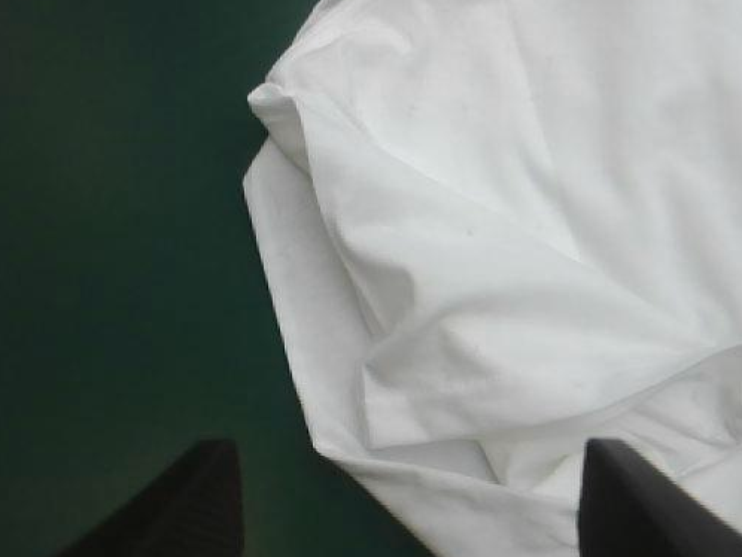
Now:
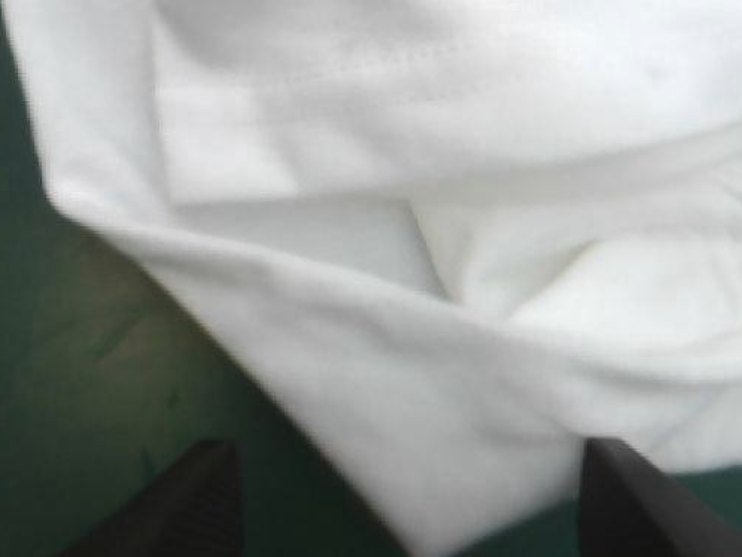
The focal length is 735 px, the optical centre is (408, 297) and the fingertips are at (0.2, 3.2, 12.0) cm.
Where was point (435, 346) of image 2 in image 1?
[497, 506]
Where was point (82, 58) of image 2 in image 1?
[325, 384]
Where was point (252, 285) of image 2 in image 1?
[410, 483]
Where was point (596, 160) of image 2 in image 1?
[557, 421]
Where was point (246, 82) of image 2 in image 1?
[403, 394]
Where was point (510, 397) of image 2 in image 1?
[533, 527]
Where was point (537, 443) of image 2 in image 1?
[548, 549]
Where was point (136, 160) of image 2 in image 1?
[349, 429]
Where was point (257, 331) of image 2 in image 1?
[412, 504]
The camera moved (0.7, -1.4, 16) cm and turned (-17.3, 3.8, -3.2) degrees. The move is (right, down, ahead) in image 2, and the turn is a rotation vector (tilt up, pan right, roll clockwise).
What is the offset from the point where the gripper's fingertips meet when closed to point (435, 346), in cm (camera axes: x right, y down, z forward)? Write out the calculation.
Same point in image 1: (497, 506)
Lens distortion: small
Without the rotation = (497, 506) rotated by (17.3, -3.8, 3.2) degrees = (440, 281)
Shift in y = 281 - 346 = -65 px
Pixels from centre = 281 - 297 = -16 px
Depth = (focal length * move down - pixels from centre * move ahead) / shift = (735 * (-1.4) - (-16) * 16) / (-65) = (-1029 - (-256)) / (-65) = -773 / (-65) = 11.9 cm
Right of the camera = (x - centre x) * depth / focal length = (435 - 408) * 11.9 / 735 = 0.4 cm
Down from the camera = (y - centre y) * depth / focal length = (346 - 297) * 11.9 / 735 = 0.8 cm
Offset = (right, down, depth) - fingertips = (0.4, 0.8, 11.9) - (0.2, 3.2, 12.0) = (0.2, -2.4, -0.1) cm
Between the fingers? no
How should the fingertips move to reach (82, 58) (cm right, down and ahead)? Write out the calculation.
Same point in image 1: (325, 384)
Lens distortion: small
Without the rotation = (325, 384) rotated by (17.3, -3.8, 3.2) degrees = (275, 154)
Shift in x = 275 - 82 = 193 px
Pixels from centre = 275 - 408 = -133 px
Depth = (focal length * move right - pixels from centre * move ahead) / shift = (735 * 0.7 - (-133) * 16) / 193 = (514.5 - (-2128)) / 193 = 2642.5 / 193 = 13.7 cm
Right of the camera = (x - centre x) * depth / focal length = (82 - 408) * 13.7 / 735 = -6.1 cm
Down from the camera = (y - centre y) * depth / focal length = (58 - 297) * 13.7 / 735 = -4.5 cm
Offset = (right, down, depth) - fingertips = (-6.1, -4.5, 13.7) - (0.2, 3.2, 12.0) = (-6.3, -7.7, 1.7) cm
Between the fingers? no
